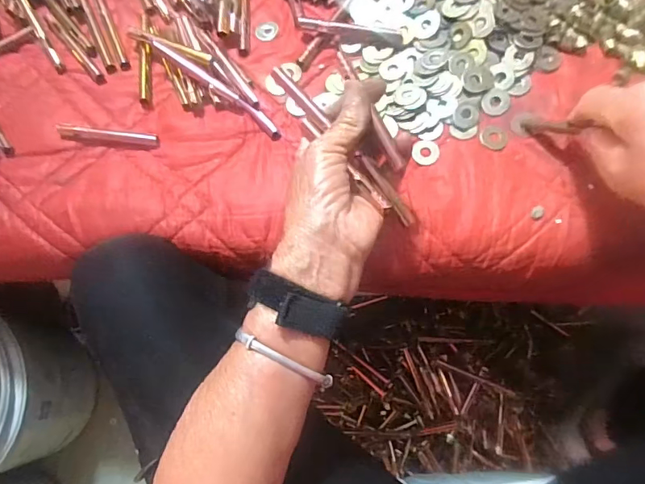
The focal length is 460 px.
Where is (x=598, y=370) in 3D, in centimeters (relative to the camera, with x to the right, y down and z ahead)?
(39.9, 19.2, 70.5)

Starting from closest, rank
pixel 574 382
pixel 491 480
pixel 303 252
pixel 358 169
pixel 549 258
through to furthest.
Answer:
pixel 303 252 < pixel 358 169 < pixel 549 258 < pixel 491 480 < pixel 574 382

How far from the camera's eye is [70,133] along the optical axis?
0.395 m

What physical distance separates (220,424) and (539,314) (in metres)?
0.662

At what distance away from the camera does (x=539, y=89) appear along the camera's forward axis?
16.46 inches

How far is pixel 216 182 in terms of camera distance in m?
0.390

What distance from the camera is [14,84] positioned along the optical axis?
414 mm

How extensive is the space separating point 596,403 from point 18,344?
807mm

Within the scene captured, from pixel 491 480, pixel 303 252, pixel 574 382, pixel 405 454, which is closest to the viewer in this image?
pixel 303 252

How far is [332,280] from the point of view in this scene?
0.960 ft

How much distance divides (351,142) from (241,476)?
22.5 centimetres

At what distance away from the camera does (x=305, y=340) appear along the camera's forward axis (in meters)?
0.289

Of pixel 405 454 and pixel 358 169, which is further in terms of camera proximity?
pixel 405 454

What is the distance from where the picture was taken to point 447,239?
38.1 cm

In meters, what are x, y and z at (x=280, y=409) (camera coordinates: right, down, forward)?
(-0.027, 0.105, 0.275)

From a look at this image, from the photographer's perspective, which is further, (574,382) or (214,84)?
(574,382)

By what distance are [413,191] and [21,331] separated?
1.713 ft

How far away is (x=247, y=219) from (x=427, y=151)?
159mm

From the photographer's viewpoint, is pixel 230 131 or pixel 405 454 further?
pixel 405 454

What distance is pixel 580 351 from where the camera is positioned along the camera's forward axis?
0.736 m

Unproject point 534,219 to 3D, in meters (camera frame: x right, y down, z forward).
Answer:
(0.161, -0.015, 0.382)

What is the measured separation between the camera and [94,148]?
0.401 meters

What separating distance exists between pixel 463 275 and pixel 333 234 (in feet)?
0.503
